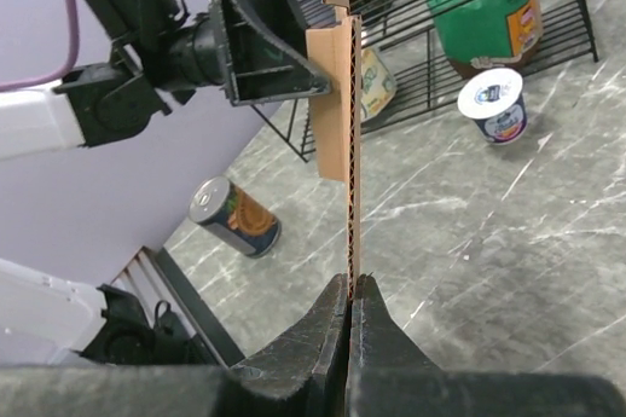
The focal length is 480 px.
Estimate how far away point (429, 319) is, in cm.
49.5
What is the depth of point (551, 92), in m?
0.567
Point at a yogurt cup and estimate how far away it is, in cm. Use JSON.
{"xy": [491, 102], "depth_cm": 52.0}
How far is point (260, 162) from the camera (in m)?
0.810
